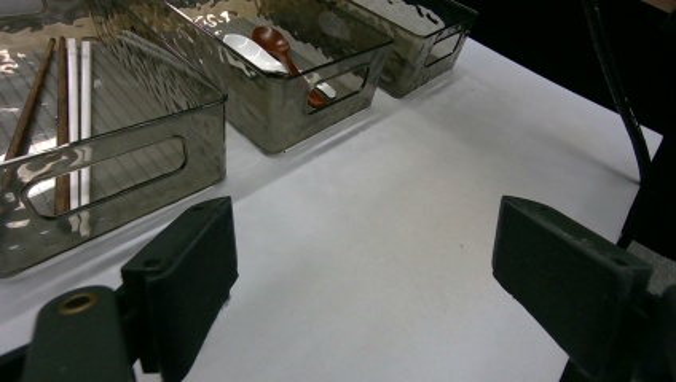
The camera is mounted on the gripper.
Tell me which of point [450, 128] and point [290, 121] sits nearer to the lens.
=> Point [290, 121]
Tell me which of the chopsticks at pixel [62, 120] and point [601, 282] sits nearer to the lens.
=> Point [601, 282]
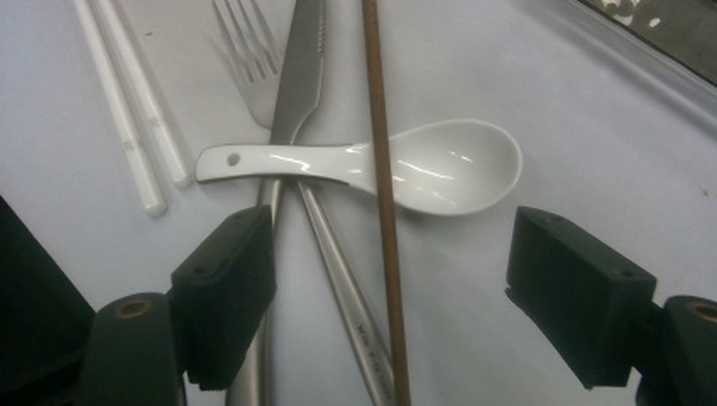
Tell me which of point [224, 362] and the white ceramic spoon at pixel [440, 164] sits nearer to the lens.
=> Point [224, 362]
